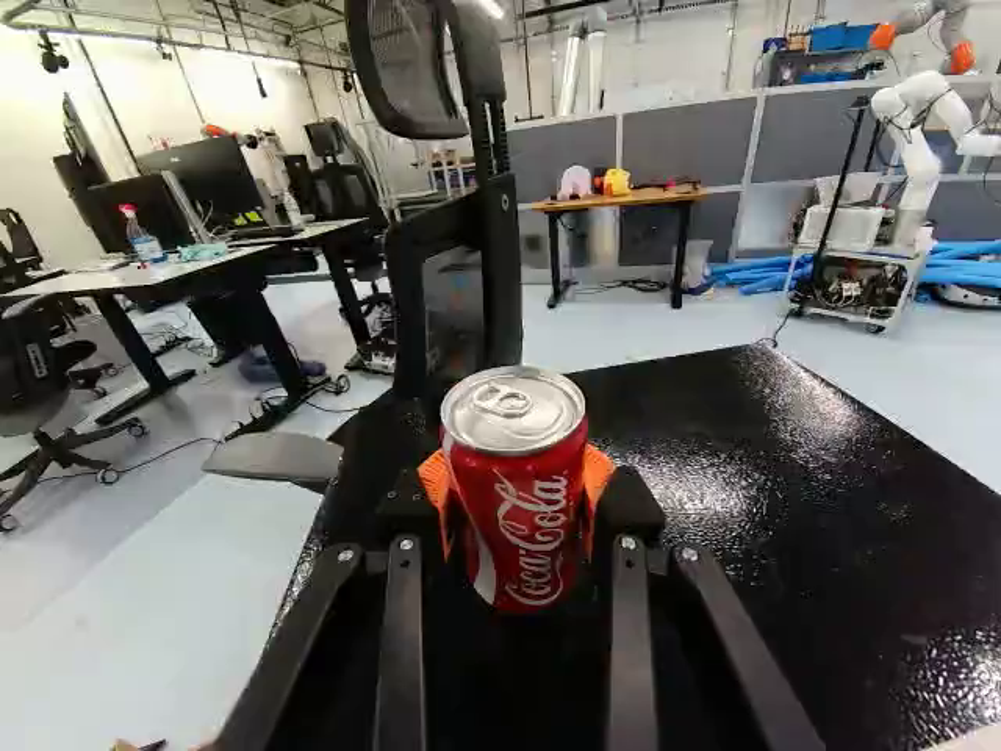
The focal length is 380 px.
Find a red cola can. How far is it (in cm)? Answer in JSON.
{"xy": [512, 421], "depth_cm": 13.9}
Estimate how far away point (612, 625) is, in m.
0.101
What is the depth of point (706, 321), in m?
2.357
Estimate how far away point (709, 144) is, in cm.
247.0
